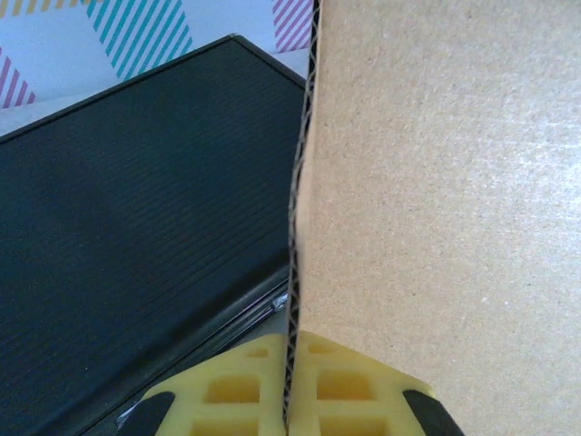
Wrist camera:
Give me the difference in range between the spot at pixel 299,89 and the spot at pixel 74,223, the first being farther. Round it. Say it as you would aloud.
two inches

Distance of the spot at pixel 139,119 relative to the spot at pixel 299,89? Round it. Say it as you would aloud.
four inches

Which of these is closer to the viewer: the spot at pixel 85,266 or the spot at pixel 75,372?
the spot at pixel 75,372

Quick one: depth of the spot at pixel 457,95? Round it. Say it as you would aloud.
four inches

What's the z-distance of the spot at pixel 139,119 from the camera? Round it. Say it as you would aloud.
nine inches

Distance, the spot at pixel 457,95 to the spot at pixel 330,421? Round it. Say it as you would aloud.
four inches

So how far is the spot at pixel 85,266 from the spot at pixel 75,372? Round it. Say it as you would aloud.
two inches

